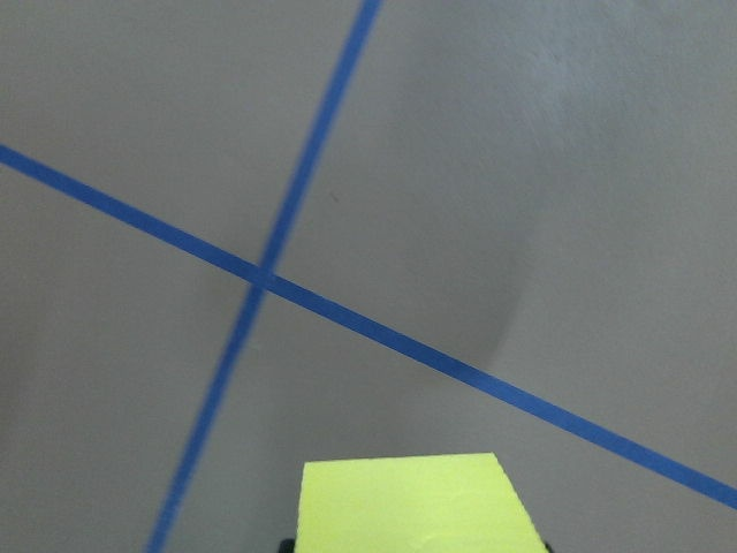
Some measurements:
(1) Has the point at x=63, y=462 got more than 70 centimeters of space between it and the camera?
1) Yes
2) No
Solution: 2
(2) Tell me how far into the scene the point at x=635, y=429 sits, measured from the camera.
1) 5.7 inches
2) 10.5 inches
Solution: 2
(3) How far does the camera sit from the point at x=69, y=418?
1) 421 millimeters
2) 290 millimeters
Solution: 2
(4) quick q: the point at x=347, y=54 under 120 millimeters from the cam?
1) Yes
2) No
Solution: 2
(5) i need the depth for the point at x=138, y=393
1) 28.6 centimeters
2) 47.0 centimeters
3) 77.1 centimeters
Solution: 1
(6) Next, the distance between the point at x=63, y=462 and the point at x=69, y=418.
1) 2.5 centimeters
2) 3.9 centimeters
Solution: 1
